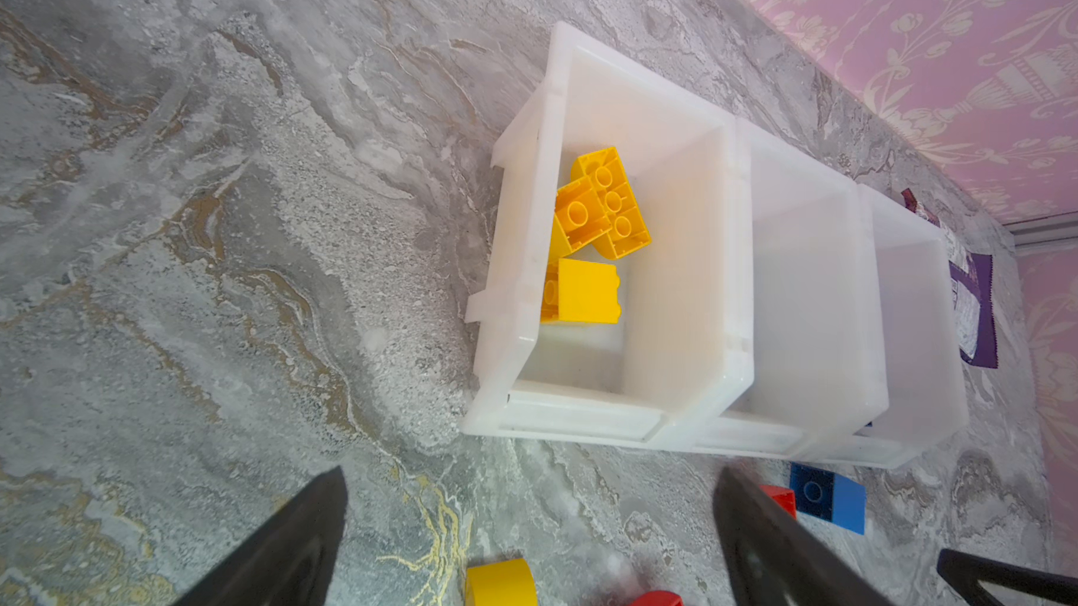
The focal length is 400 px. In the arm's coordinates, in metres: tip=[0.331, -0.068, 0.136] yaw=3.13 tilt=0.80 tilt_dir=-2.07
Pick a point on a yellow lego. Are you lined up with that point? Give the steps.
Yellow lego: at (500, 598)
Where the gripper would land if lowered straight down: (419, 420)
Gap right in the image ≈ 0.040 m
Gap up in the image ≈ -0.077 m
Image right, in the arm's axes = (cos(yaw), sin(yaw)) = (cos(3.13), sin(3.13)) = (-1.000, 0.012)
Image up, in the arm's axes = (-sin(yaw), cos(yaw)) = (-0.012, -1.000)
Move = gap right × image right + gap up × image up = 0.040 × (-1.000, 0.012) + (-0.077) × (-0.012, -1.000) = (-0.039, 0.077) m
Target = tip + move = (0.331, -0.068) + (-0.039, 0.077) = (0.292, 0.009) m
Length of the move = √((-0.039)² + 0.077²) = 0.086 m
Lined up (within 0.02 m)? 0.086 ≥ 0.02, so no
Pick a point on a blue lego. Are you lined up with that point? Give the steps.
Blue lego: at (827, 495)
Where the gripper would land if lowered straight down: (419, 420)
Gap right in the image ≈ 0.290 m
Gap up in the image ≈ -0.063 m
Image right, in the arm's axes = (cos(yaw), sin(yaw)) = (cos(3.13), sin(3.13)) = (-1.000, 0.012)
Image up, in the arm's axes = (-sin(yaw), cos(yaw)) = (-0.012, -1.000)
Move = gap right × image right + gap up × image up = 0.290 × (-1.000, 0.012) + (-0.063) × (-0.012, -1.000) = (-0.289, 0.066) m
Target = tip + move = (0.331, -0.068) + (-0.289, 0.066) = (0.042, -0.002) m
Length of the move = √((-0.289)² + 0.066²) = 0.296 m
Lined up (within 0.02 m)? 0.296 ≥ 0.02, so no
